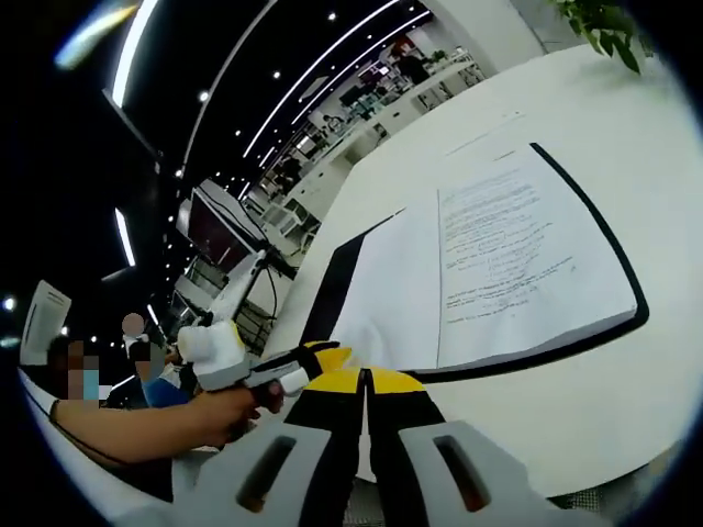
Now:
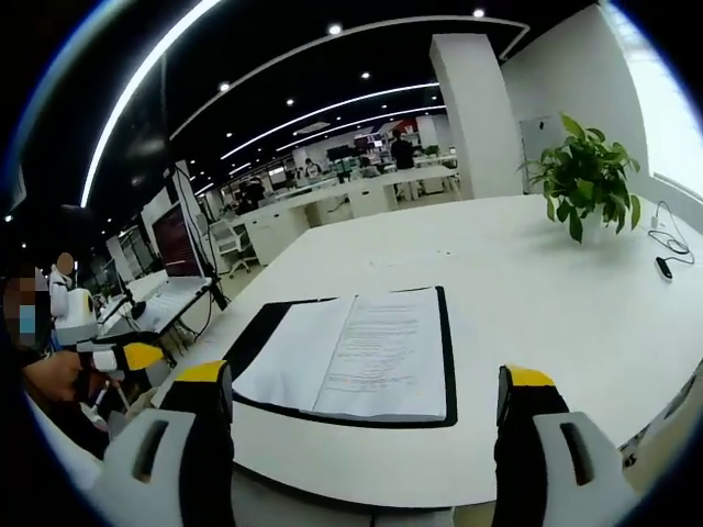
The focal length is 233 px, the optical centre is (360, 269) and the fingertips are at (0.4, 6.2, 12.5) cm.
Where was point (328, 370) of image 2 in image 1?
[442, 293]
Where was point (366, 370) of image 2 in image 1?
[497, 273]
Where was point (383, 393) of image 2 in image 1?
[540, 299]
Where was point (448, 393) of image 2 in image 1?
[624, 267]
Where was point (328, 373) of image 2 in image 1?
[444, 298]
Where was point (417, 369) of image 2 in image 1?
[571, 244]
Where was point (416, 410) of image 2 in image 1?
[599, 309]
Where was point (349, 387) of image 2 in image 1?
[482, 308]
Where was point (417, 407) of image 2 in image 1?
[598, 305]
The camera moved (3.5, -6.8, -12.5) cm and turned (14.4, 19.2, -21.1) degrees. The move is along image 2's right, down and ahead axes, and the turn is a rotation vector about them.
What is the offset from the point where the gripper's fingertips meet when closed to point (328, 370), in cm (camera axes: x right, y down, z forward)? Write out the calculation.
Match in image 1: (442, 293)
Lens distortion: too large to triangulate
Estimated depth ≈ 35.6 cm
Right of the camera ≈ -5.2 cm
Down from the camera ≈ 16.7 cm
From the fingertips = (right, down, depth) - fingertips = (-5.2, 16.7, 35.6) - (0.4, 6.2, 12.5) = (-5.6, 10.5, 23.1) cm
Between the fingers? no
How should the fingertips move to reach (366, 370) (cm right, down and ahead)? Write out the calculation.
Match in image 1: (497, 273)
Lens distortion: too large to triangulate
Estimated depth ≈ 33.8 cm
Right of the camera ≈ 0.9 cm
Down from the camera ≈ 15.8 cm
From the fingertips = (right, down, depth) - fingertips = (0.9, 15.8, 33.8) - (0.4, 6.2, 12.5) = (0.5, 9.6, 21.3) cm
Between the fingers? no
